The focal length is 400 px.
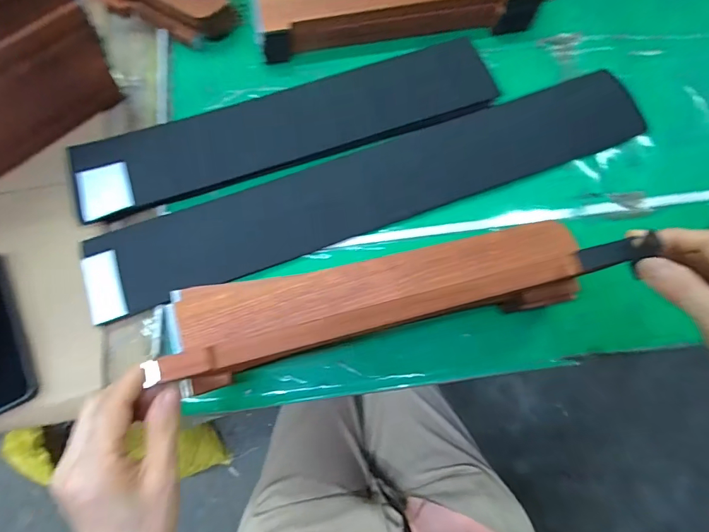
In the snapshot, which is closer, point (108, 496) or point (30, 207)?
point (108, 496)

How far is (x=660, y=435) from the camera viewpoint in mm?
943

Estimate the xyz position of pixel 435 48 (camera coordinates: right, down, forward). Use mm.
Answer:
(98, -269, 501)

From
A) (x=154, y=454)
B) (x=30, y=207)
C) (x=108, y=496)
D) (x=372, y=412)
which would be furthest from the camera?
(x=372, y=412)

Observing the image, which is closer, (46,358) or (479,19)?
(46,358)

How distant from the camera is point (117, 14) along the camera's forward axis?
52.2 cm

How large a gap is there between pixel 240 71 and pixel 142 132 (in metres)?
0.146

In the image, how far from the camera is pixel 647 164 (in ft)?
1.571

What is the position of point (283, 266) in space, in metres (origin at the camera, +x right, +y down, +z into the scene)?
(-0.077, 0.000, 0.420)

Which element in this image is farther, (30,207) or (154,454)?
(30,207)

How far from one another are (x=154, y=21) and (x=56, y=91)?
174mm

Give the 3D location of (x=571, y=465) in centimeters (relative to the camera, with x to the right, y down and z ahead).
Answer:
(53.1, 49.3, 101.9)

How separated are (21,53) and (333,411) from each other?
1.790ft

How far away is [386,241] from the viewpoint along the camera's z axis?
1.415 ft

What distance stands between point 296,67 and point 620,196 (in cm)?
41.2

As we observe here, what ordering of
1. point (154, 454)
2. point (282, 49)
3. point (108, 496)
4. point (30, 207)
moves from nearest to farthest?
point (108, 496), point (154, 454), point (30, 207), point (282, 49)

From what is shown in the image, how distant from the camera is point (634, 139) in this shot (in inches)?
18.97

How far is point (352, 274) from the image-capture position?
0.346 metres

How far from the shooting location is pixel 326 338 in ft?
1.017

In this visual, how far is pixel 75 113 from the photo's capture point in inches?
18.25

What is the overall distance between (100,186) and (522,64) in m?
0.519

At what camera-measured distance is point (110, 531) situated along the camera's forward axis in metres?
0.199

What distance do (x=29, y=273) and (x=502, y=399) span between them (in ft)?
3.436
